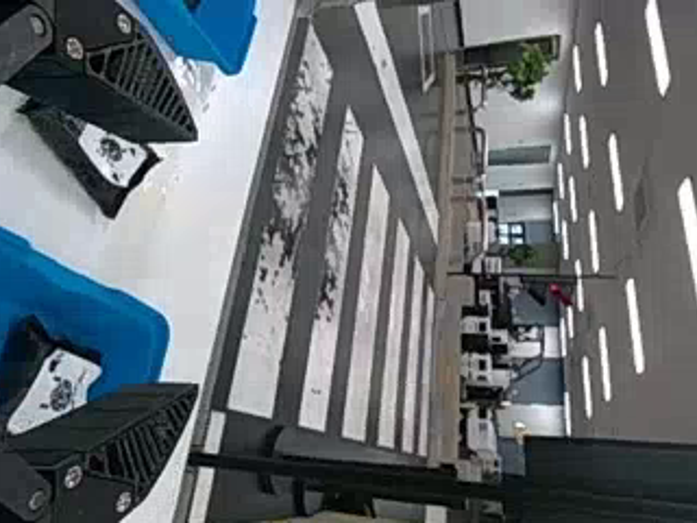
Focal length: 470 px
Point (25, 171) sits 40.9 cm from the camera.
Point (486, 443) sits 874.0 cm from the camera.
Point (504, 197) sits 1078.6 cm from the camera.
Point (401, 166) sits 513.3 cm from the camera.
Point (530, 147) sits 1021.4 cm from the camera.
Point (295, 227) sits 261.4 cm from the camera.
